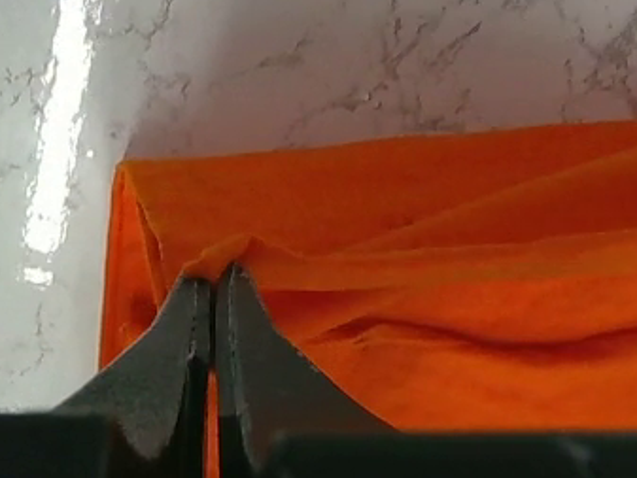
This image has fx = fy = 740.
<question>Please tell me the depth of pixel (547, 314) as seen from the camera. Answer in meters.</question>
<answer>0.322 m.</answer>
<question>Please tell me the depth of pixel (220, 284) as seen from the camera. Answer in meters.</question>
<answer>0.130 m.</answer>
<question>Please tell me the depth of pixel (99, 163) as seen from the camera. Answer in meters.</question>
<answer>0.271 m.</answer>
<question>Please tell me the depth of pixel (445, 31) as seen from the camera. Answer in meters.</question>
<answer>0.273 m.</answer>
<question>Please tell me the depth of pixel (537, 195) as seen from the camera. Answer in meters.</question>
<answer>0.249 m.</answer>
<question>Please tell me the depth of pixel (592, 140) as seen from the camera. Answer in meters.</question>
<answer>0.292 m.</answer>
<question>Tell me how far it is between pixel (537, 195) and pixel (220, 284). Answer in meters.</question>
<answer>0.149 m.</answer>
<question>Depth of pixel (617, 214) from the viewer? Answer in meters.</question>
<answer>0.260 m.</answer>
